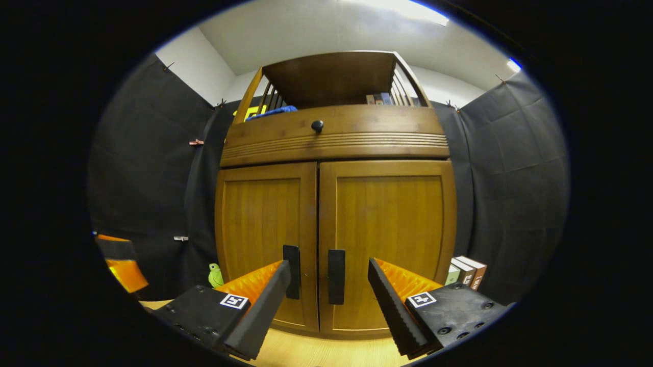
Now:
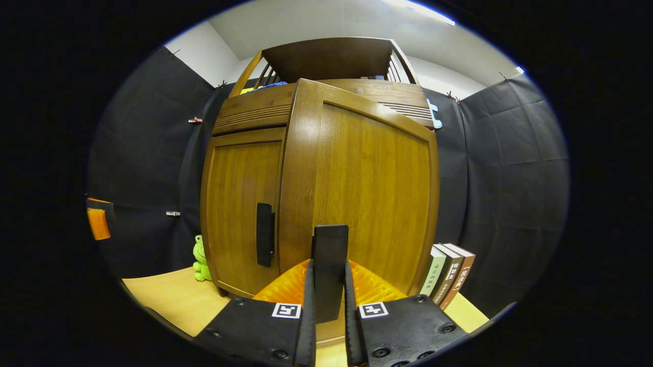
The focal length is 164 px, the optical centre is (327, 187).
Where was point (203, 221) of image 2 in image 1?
[221, 256]
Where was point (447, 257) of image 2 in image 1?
[461, 270]
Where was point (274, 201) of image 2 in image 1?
[298, 241]
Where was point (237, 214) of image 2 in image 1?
[258, 252]
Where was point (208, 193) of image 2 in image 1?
[224, 230]
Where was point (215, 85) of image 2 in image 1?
[214, 104]
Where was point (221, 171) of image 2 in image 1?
[236, 207]
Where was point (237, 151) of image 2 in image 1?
[252, 187]
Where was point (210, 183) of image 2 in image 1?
[225, 219]
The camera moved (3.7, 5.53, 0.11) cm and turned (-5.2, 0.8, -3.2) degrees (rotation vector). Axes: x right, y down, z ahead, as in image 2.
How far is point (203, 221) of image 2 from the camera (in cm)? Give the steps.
Match in image 1: (221, 256)
Lens distortion: too large to triangulate
Depth ≈ 33.1 cm
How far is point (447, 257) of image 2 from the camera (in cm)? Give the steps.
Match in image 1: (461, 270)
Lens distortion: too large to triangulate
Depth ≈ 33.0 cm
